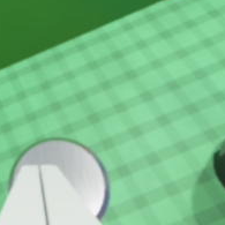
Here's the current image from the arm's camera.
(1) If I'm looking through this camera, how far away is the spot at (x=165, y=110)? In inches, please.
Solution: 13.8 in
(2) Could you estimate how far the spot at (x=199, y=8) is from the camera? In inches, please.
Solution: 16.3 in
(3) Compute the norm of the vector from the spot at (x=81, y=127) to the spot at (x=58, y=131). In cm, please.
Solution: 2.6 cm
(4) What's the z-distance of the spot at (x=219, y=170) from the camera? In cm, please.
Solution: 31.3 cm
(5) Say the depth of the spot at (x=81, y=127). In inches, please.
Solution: 13.0 in
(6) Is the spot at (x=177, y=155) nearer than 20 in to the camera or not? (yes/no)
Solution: yes
